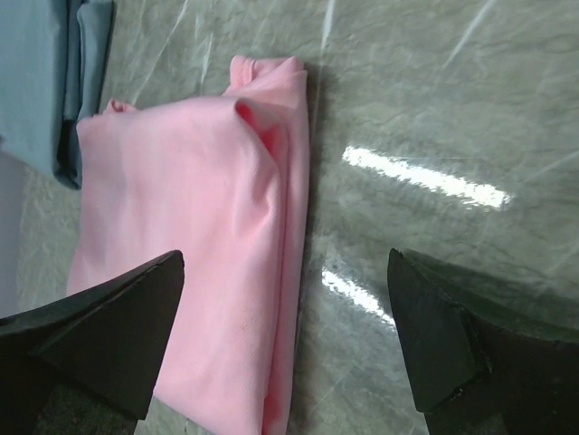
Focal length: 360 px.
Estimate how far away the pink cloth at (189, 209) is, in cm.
20.9
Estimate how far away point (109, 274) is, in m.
0.275
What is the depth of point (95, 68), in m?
0.338
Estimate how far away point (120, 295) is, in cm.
9.7
